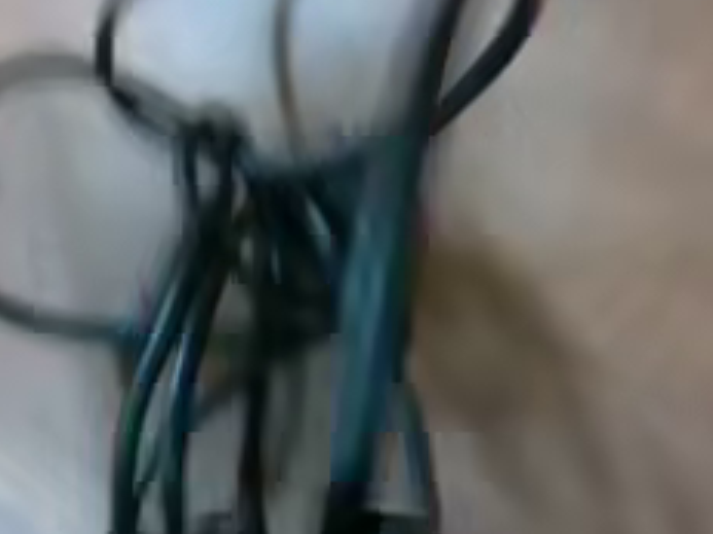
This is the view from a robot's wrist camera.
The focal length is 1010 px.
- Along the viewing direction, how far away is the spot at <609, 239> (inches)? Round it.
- 12 inches
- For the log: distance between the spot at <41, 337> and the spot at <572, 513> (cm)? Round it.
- 20 centimeters
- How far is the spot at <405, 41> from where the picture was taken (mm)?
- 332 millimeters
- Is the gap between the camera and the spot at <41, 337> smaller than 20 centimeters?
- no
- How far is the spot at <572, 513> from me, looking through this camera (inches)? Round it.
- 12 inches
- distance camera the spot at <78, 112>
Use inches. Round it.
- 15 inches
